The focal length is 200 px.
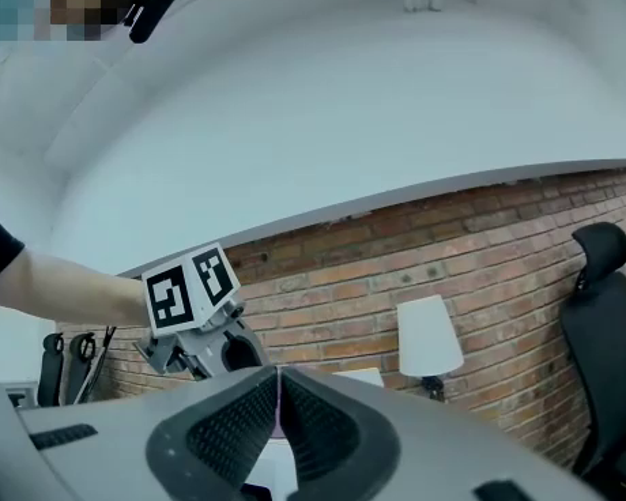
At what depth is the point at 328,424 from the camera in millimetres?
65

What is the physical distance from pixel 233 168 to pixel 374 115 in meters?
0.53

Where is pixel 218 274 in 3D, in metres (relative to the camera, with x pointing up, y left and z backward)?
(-0.024, 0.097, -0.197)

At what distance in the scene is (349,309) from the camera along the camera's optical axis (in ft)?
2.05

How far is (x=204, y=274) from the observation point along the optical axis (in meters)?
0.17

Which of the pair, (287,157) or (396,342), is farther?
(287,157)

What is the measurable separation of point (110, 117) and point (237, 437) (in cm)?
263.0

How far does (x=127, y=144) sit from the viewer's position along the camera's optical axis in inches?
41.32

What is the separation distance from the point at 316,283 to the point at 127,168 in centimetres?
135.5

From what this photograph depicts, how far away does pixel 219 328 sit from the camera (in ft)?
0.66

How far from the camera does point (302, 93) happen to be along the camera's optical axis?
2.471ft

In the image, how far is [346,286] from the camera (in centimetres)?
64.8

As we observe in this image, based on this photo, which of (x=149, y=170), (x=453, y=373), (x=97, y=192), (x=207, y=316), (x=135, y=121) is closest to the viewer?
(x=207, y=316)

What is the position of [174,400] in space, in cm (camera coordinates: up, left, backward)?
(-5.6, 5.0, -5.4)

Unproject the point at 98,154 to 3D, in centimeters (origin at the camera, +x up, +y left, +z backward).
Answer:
(96.9, 193.3, -122.1)

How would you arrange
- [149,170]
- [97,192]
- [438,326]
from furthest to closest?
[97,192] > [149,170] > [438,326]

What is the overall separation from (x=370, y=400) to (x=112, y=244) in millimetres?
1291

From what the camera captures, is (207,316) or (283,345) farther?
(283,345)

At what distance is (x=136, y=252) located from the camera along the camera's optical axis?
0.71m

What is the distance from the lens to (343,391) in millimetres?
76

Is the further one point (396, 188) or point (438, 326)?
point (396, 188)

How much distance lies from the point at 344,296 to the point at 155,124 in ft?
4.96

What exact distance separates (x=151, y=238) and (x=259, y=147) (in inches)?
22.91
